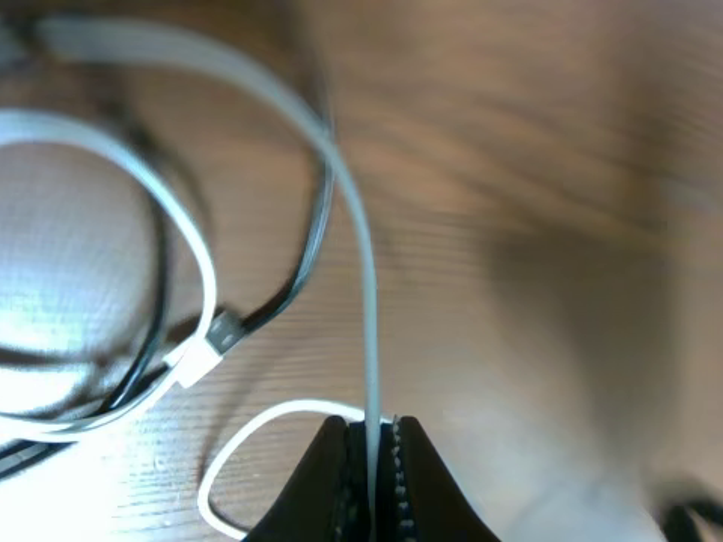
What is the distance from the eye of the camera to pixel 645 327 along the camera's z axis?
0.35 meters

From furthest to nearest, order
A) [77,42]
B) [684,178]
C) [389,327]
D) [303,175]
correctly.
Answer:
[684,178] > [389,327] > [303,175] > [77,42]

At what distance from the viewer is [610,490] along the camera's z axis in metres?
0.41

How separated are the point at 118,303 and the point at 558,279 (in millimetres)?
226

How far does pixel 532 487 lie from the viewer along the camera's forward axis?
1.105 ft

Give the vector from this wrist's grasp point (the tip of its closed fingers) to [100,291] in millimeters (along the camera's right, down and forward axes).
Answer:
(-85, -27, 63)

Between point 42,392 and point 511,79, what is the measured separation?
0.717 ft

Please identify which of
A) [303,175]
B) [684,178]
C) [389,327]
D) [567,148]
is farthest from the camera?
[684,178]

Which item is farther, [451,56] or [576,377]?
[576,377]

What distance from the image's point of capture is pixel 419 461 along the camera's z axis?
7.3 cm

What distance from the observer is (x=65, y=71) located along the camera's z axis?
13.7cm

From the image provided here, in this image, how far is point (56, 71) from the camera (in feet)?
0.45

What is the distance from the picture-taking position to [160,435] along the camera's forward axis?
0.605ft

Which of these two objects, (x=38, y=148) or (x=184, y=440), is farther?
(x=184, y=440)

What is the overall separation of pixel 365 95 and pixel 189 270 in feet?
0.30

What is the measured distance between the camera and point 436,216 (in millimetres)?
219

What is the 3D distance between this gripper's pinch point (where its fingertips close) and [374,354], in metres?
0.13

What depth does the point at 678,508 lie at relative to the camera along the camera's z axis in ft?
0.56

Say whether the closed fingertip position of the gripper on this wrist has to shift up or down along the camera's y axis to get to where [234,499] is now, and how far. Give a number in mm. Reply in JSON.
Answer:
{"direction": "down", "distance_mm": 64}

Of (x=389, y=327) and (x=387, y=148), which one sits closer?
(x=387, y=148)

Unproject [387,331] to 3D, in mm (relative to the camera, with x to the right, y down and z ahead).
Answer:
(12, 28, 225)

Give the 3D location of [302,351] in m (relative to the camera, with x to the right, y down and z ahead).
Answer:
(-0.025, 0.034, 0.205)

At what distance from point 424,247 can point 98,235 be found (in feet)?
0.42

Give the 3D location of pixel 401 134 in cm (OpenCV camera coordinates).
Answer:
(1.6, -5.5, 19.7)

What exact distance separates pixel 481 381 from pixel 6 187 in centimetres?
23.0

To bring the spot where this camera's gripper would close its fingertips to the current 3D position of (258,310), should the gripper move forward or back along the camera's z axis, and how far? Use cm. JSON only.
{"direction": "forward", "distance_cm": 9.4}

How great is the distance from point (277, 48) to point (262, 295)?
0.287ft
